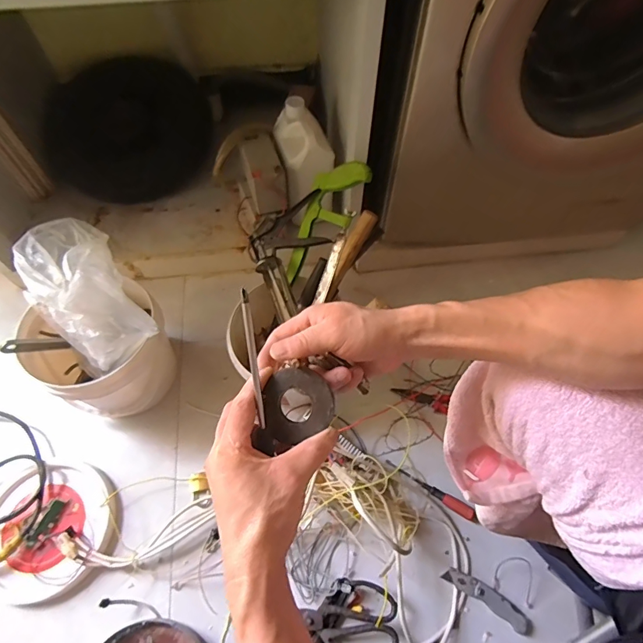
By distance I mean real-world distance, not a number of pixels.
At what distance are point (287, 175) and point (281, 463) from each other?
0.665 metres

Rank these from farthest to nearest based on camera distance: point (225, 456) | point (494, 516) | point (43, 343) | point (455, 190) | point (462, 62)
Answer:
point (455, 190), point (43, 343), point (462, 62), point (494, 516), point (225, 456)

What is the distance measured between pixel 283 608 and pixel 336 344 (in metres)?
0.200

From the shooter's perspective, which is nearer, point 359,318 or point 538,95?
point 359,318

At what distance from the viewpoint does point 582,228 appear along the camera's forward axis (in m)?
0.941

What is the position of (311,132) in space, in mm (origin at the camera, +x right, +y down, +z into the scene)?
(-20, -367, 813)

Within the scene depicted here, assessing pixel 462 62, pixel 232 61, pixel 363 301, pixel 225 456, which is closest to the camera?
pixel 225 456

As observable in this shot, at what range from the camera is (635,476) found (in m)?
0.364

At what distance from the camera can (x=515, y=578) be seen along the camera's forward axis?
70.7 cm

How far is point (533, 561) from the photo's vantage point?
2.309 ft

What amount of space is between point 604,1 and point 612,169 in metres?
0.291

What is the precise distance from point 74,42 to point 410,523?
4.108 ft

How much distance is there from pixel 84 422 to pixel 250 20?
0.933 meters

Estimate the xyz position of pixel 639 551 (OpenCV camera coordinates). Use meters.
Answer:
(0.282, 0.204, 0.372)

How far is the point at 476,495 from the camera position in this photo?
19.06 inches

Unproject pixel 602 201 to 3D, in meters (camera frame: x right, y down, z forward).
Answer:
(0.580, -0.248, 0.863)

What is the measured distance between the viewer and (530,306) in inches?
14.39

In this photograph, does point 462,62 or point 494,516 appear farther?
point 462,62

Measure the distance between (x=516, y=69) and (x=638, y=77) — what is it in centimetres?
30.2

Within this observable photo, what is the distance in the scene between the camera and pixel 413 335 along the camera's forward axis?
386 mm

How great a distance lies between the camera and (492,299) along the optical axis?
0.380 meters

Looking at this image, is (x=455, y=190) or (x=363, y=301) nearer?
(x=455, y=190)

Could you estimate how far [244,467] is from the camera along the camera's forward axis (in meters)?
0.323
